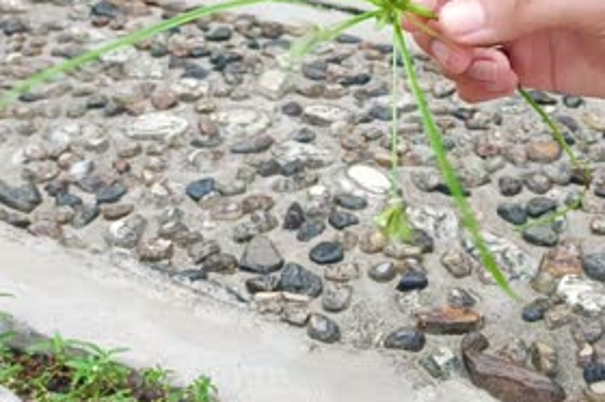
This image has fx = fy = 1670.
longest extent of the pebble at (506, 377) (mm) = 57
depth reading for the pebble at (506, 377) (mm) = 861
